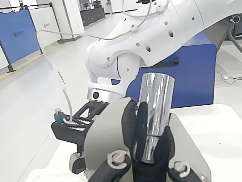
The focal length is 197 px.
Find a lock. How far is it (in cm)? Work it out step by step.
Location: (156, 103)
Endpoints: (146, 162), (159, 73)
Span in pixels = √((159 - 146)² + (162 - 73)²) = 90 px
True span ≈ 5.7 cm
Distance = focal length × true span / span in pixels = 197 × 5.7 / 90 = 12.5 cm
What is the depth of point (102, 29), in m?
5.909
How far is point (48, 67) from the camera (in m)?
3.877
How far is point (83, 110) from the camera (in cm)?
34.3
